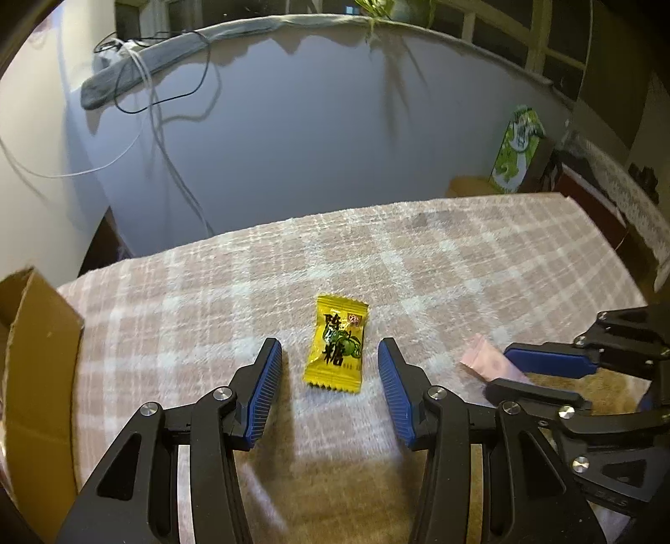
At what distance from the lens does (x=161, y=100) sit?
29.6cm

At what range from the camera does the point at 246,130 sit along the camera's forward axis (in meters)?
0.41

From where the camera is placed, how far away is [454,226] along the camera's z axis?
0.565ft

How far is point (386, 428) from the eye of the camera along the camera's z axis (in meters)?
0.10

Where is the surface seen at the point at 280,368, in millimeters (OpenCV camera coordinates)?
(-23, 41, 110)

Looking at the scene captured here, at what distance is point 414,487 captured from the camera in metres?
0.08

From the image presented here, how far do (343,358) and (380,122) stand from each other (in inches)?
20.49

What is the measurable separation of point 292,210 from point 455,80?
0.51 metres

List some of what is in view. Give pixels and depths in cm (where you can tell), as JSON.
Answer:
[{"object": "green carton", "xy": [519, 151], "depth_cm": 48.8}, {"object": "yellow candy packet", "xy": [337, 345], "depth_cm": 11.2}, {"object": "cardboard snack box", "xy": [38, 377]}, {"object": "plaid cloth", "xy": [482, 285], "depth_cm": 14.6}, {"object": "pink packet", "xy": [488, 364], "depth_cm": 10.7}]

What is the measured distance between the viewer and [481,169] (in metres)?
0.61

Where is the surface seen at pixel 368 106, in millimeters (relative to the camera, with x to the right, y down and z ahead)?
(75, -346, 432)

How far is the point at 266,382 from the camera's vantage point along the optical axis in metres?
0.09

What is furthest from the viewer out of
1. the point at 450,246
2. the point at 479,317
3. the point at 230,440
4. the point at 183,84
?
the point at 183,84

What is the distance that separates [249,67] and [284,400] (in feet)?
1.57

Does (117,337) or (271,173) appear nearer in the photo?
(117,337)

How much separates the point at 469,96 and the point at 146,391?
72.8cm

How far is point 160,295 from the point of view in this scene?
0.13m

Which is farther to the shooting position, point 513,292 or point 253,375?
point 513,292
